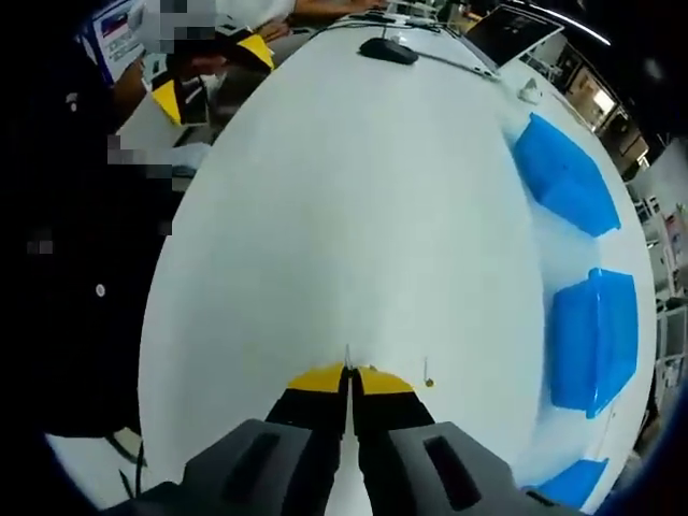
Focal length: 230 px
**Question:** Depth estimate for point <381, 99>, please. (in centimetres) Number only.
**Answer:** 21.1

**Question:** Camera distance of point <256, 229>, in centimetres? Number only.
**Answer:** 14.9

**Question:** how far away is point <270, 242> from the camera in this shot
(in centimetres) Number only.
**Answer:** 14.7

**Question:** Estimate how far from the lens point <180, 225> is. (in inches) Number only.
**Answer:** 5.8

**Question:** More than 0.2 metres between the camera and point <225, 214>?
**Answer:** No.

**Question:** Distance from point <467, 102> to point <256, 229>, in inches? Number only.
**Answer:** 12.6

